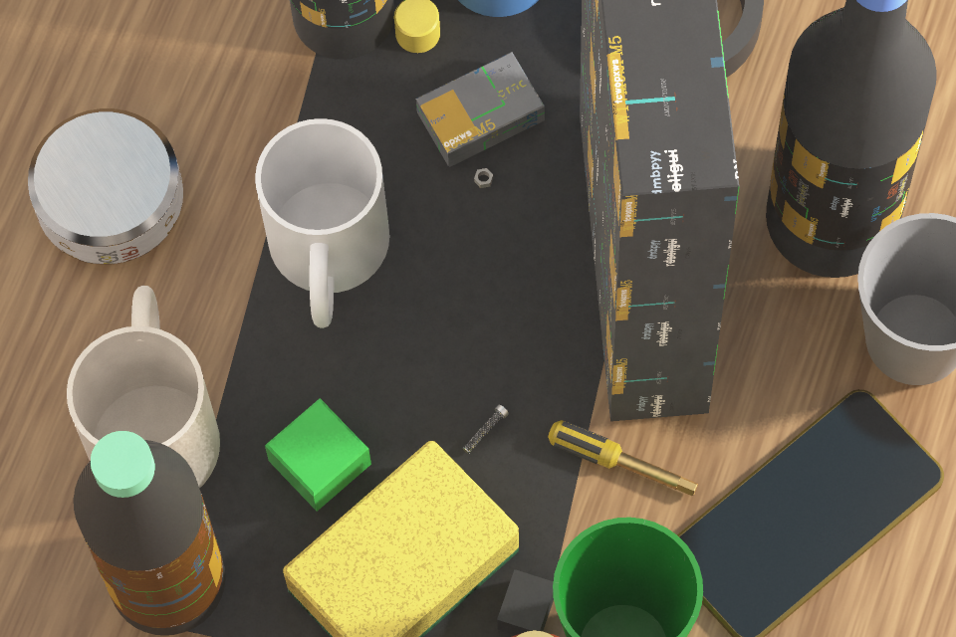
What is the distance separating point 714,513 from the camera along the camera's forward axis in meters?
1.738

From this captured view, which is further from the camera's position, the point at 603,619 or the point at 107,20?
the point at 107,20

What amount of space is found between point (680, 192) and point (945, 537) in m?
0.354

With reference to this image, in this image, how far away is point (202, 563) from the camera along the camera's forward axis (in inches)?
65.36

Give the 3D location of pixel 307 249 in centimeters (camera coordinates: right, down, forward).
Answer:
(-9.3, -3.8, 174.1)

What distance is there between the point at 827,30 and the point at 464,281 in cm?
29.5

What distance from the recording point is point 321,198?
1.816 m

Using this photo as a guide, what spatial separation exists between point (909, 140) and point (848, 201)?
0.063m

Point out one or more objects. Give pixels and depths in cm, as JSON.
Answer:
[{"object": "box", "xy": [480, 109], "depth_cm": 181.6}, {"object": "mug", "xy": [144, 389], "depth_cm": 177.6}]

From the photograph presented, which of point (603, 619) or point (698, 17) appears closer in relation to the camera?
point (698, 17)

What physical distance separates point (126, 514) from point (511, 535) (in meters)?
0.233

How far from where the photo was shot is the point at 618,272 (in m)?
1.564

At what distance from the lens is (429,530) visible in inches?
67.22

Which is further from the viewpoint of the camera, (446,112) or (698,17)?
(446,112)

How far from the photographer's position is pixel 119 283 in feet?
5.921

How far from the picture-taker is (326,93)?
1845 millimetres

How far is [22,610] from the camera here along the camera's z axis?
5.693 ft

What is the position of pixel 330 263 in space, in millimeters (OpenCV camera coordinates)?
(-82, -31, 1759)
